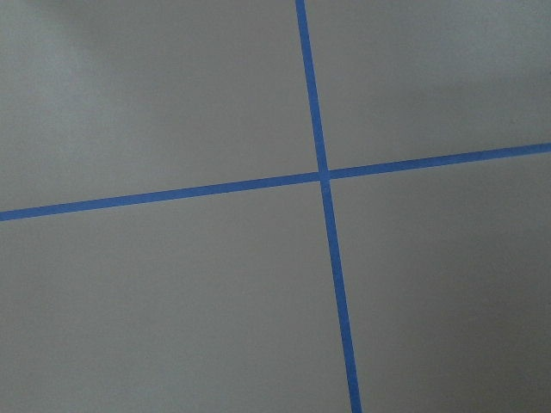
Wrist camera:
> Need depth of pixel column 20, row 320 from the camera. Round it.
around 41 centimetres
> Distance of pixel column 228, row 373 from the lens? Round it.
around 40 centimetres
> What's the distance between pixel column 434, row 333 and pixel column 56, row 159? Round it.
around 43 centimetres
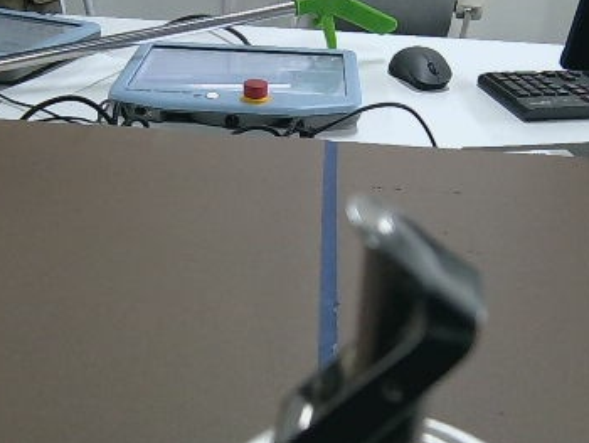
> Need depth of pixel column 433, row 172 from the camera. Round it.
around 58 centimetres
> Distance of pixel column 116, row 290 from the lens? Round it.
around 43 centimetres
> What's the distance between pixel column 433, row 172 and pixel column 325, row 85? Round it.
around 39 centimetres
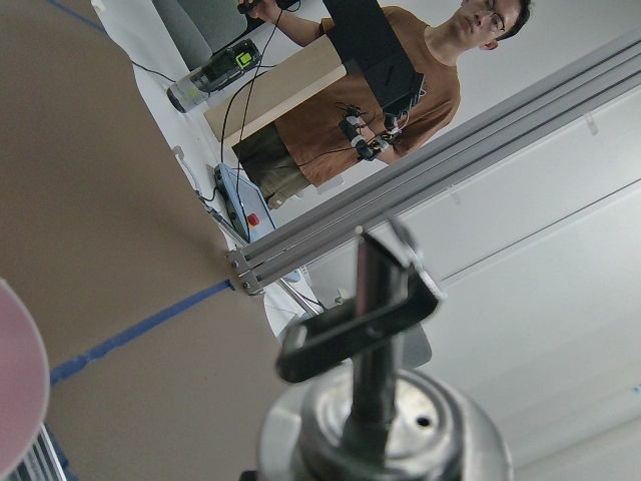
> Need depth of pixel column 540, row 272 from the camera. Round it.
around 242 centimetres
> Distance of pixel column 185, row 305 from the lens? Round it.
around 49 centimetres
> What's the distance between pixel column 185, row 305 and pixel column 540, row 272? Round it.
around 232 centimetres
